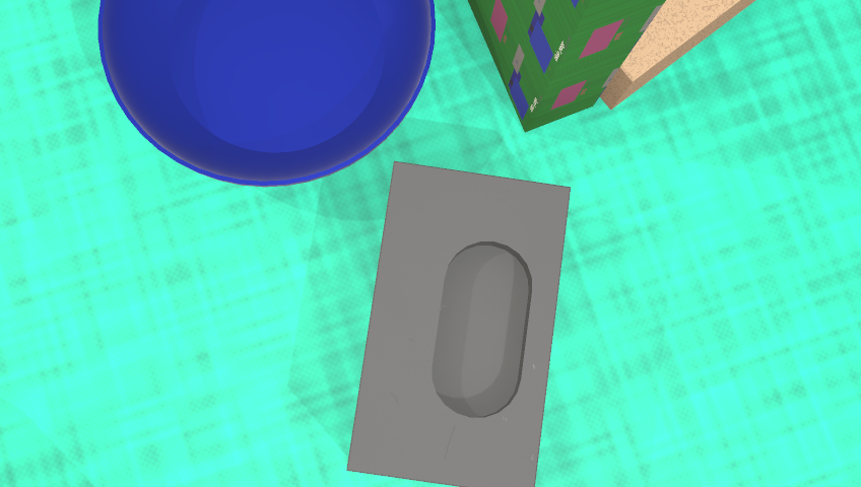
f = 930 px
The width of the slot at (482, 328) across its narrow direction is 3.2cm.
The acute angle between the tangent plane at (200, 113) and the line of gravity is 90°.
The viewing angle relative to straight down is 9°.
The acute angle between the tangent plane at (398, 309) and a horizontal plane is 0°.
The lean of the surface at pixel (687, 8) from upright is 90°.
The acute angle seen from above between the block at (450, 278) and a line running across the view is 82°.
